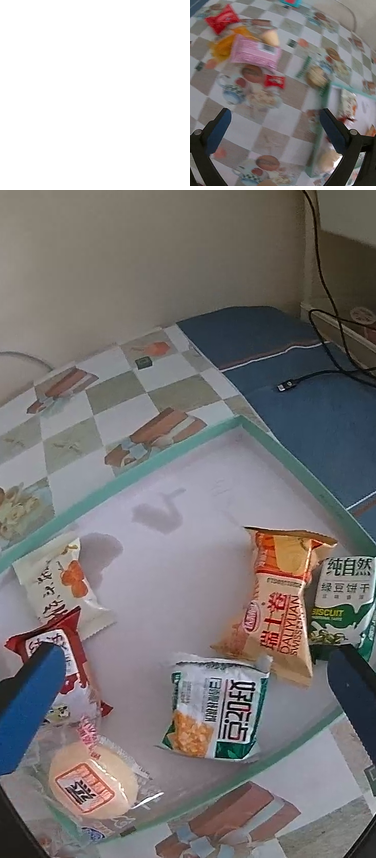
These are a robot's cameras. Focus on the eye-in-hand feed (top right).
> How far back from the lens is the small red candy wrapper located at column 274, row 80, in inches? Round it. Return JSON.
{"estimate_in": 9}
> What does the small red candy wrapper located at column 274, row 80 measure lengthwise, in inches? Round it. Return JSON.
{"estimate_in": 2}
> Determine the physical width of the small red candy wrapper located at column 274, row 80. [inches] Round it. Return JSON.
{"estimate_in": 1}
